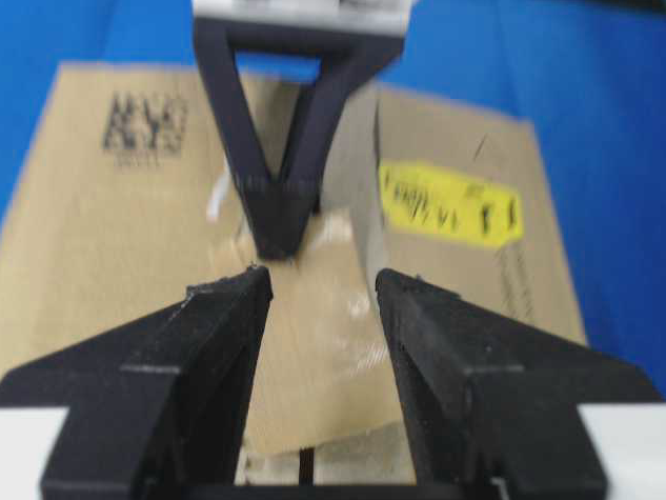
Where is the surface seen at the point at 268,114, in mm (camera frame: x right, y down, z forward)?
(-25, -54, 270)

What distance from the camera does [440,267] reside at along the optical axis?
0.840 feet

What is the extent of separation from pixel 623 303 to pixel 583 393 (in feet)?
1.145

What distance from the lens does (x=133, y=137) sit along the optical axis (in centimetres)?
26.5

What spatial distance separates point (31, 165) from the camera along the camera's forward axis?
254 mm

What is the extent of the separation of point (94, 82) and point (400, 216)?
0.138m

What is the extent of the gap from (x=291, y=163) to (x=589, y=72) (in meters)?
0.392

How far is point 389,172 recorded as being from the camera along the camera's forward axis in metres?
0.274

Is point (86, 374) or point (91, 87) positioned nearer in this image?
point (86, 374)

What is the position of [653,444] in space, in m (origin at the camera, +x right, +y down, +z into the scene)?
(0.038, 0.023, 0.080)

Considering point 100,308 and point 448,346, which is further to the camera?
point 100,308

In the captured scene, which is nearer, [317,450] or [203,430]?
[203,430]

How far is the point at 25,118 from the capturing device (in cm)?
40.9

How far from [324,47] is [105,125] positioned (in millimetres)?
102

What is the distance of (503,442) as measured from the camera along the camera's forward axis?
8.2 cm

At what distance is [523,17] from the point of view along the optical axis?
562 mm

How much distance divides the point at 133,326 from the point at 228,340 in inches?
0.65

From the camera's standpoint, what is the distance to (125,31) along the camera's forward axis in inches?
18.44

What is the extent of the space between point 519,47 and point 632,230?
0.587 ft

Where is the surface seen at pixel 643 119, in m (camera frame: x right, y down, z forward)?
(0.231, -0.097, 0.512)

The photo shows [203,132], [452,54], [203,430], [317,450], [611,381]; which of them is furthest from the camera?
[452,54]

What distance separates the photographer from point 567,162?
471 millimetres

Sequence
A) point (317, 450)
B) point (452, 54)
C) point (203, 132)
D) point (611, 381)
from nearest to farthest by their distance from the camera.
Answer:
point (611, 381)
point (317, 450)
point (203, 132)
point (452, 54)
